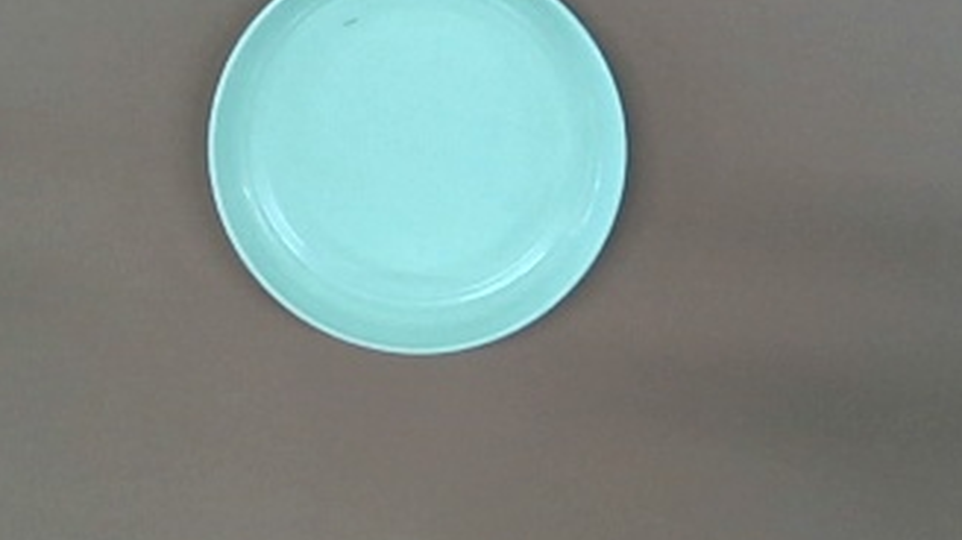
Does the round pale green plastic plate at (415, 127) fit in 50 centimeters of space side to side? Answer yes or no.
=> Yes
